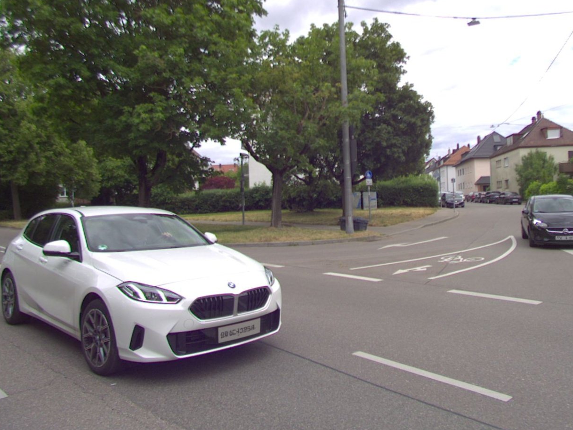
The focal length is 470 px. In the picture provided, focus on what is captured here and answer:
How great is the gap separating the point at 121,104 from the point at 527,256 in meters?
16.3

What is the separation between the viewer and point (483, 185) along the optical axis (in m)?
77.4

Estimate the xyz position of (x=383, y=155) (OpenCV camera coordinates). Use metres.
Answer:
(5.30, -3.12, 25.15)

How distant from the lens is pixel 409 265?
1084 cm

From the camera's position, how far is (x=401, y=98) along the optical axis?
84.8 ft

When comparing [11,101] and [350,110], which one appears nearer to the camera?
[350,110]

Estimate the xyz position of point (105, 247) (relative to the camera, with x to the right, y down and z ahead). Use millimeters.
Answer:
(-2400, 413, 6438)

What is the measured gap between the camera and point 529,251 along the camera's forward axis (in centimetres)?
1292

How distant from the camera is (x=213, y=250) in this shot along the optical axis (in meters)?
5.49

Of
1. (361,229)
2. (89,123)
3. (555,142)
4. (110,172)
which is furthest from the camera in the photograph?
(555,142)

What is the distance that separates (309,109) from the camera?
2088 cm

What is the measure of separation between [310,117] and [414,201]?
68.0 ft

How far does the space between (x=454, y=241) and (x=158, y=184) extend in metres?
13.7

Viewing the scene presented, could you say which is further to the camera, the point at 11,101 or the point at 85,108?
the point at 11,101

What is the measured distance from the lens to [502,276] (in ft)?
29.9

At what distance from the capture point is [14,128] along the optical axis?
113 ft

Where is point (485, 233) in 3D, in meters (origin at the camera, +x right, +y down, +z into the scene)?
(8.25, 0.74, 19.02)

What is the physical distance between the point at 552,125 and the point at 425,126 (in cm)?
4068

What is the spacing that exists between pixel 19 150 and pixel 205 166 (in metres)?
17.7

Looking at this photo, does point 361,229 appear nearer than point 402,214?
Yes

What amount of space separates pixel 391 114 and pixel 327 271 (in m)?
16.4

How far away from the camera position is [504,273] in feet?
30.3

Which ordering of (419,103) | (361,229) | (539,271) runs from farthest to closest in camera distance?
(419,103) > (361,229) > (539,271)
